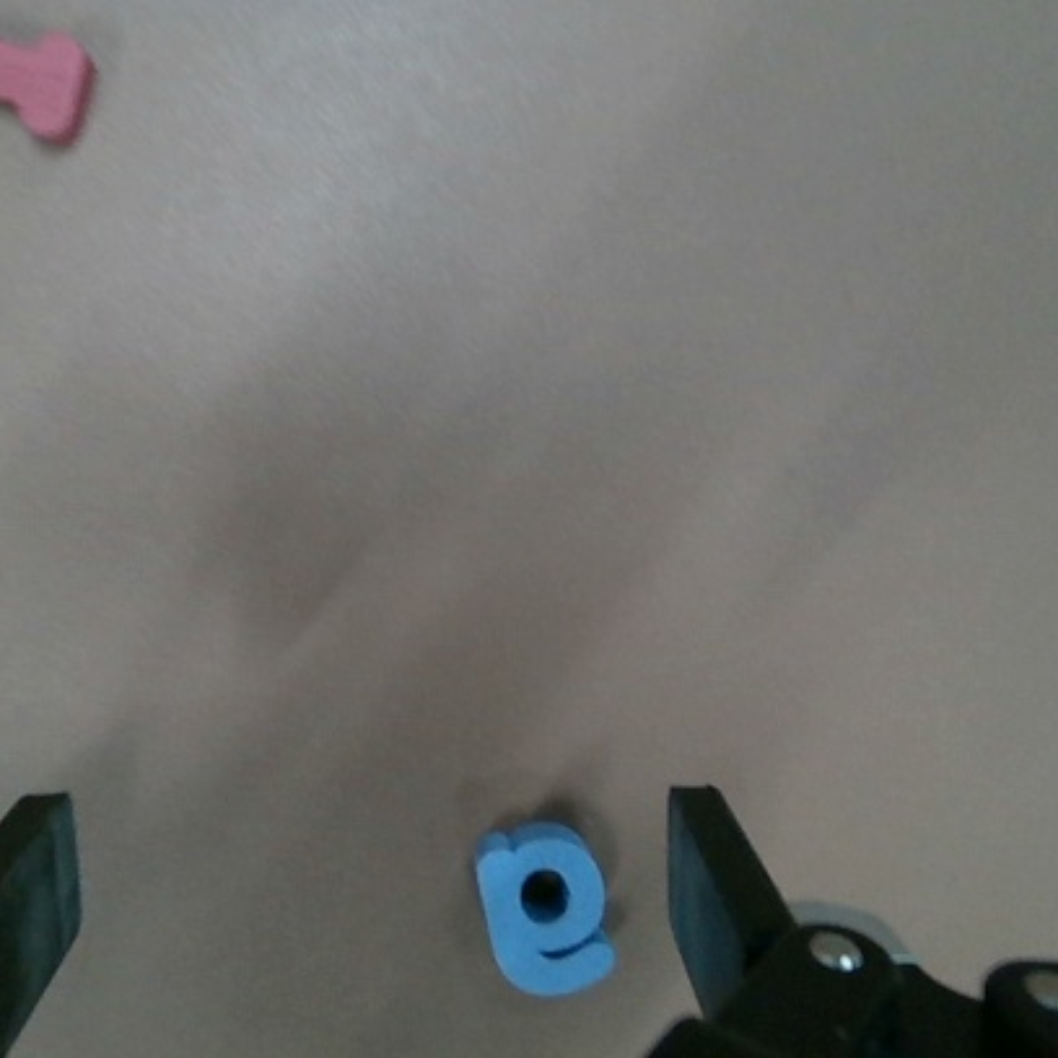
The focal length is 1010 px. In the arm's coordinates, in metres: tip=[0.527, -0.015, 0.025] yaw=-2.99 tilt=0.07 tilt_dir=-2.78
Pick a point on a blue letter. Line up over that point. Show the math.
Blue letter: pixel (548, 914)
Where the gripper would land: (374, 733)
Error right in the image ≈ 0.033 m
Error up in the image ≈ -0.035 m
Image right, in the arm's axes = (cos(yaw), sin(yaw)) = (cos(-2.99), sin(-2.99)) = (-0.989, -0.151)
Image up, in the arm's axes = (-sin(yaw), cos(yaw)) = (0.151, -0.989)
Move = error right · image right + error up · image up = 0.033 · (-0.989, -0.151) + (-0.035) · (0.151, -0.989) = (-0.038, 0.030) m
Goal = tip + move = (0.527, -0.015) + (-0.038, 0.030) = (0.489, 0.015) m
Length of the move = √((-0.038)² + 0.030²) = 0.048 m
Lined up already (within 0.02 m)? 0.048 ≥ 0.02, so no
